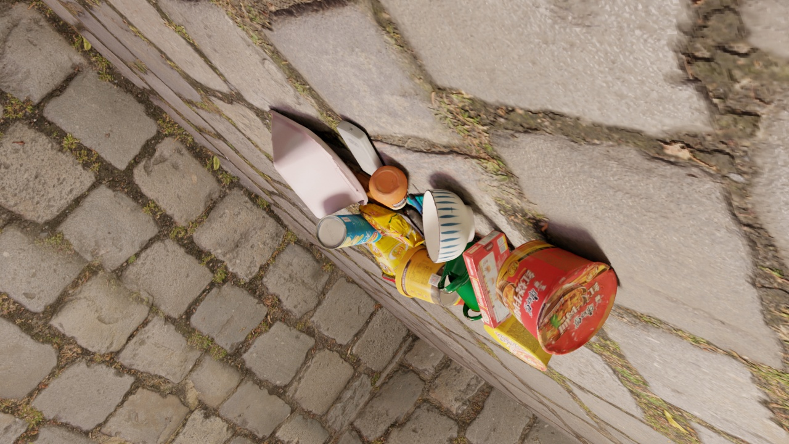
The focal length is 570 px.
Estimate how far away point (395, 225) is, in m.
1.16
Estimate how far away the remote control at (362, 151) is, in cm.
99.4
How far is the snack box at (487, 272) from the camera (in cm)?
92.7
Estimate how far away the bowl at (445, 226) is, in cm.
89.5
